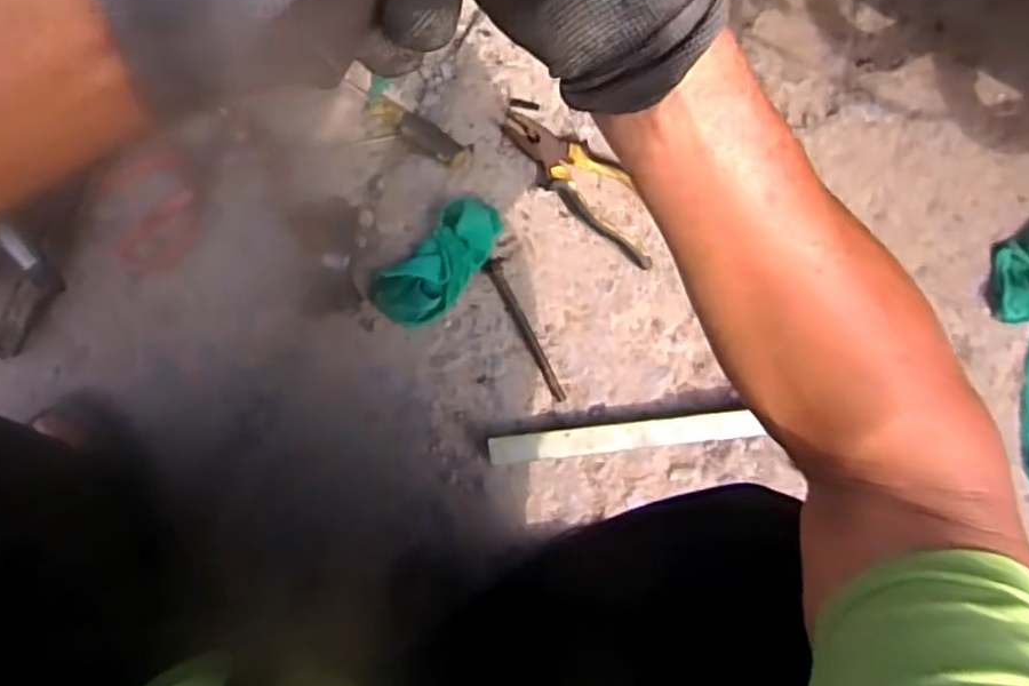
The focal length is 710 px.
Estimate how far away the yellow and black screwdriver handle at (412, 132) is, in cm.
69.0
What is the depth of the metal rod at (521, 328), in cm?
69.7
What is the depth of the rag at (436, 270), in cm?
68.4
